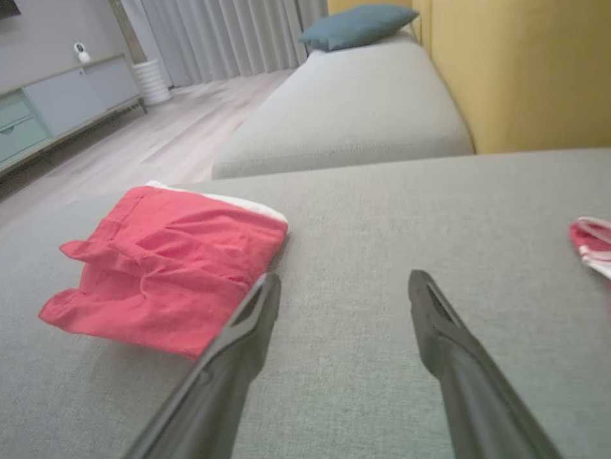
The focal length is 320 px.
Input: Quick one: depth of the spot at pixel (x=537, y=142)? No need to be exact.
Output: 49 cm
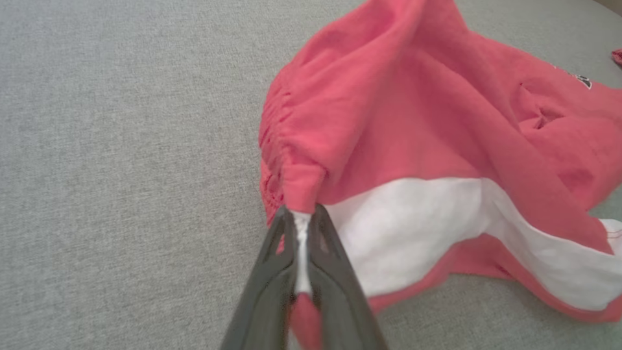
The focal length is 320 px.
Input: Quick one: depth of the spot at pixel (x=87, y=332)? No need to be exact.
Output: 13 cm
